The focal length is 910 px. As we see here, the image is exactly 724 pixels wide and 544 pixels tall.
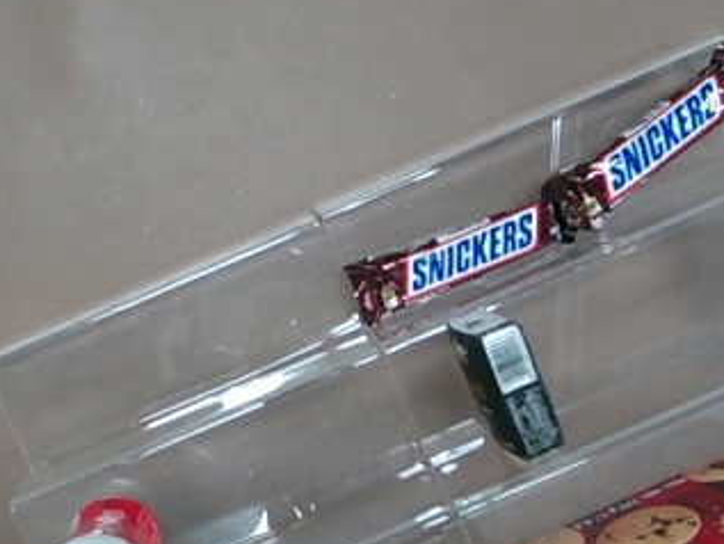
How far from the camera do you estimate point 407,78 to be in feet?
1.921

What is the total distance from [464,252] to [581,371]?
0.154m

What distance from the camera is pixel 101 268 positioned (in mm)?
563

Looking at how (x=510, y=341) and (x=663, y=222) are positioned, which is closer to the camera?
(x=510, y=341)

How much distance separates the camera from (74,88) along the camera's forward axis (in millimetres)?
560

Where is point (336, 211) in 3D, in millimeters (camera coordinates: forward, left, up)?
(581, 16, 38)

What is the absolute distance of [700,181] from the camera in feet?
1.978

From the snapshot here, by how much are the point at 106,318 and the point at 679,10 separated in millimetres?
411

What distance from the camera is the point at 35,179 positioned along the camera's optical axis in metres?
0.557

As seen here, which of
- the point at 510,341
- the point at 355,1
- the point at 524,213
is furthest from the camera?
the point at 355,1

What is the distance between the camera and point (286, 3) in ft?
1.878

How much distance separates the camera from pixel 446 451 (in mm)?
597

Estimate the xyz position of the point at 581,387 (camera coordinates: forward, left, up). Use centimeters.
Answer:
(61.1, -14.6, -7.7)

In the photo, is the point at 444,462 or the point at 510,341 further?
the point at 444,462

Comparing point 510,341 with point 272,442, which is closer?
point 510,341

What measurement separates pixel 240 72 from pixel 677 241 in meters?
0.302

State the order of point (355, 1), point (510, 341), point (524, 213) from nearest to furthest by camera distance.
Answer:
point (510, 341) → point (524, 213) → point (355, 1)

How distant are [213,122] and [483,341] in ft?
0.746

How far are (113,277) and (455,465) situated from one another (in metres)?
0.253

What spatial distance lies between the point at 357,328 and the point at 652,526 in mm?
225

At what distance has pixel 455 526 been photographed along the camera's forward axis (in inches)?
16.75

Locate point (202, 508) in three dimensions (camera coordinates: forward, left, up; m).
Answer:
(0.581, 0.105, -0.156)

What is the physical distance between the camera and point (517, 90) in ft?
1.953
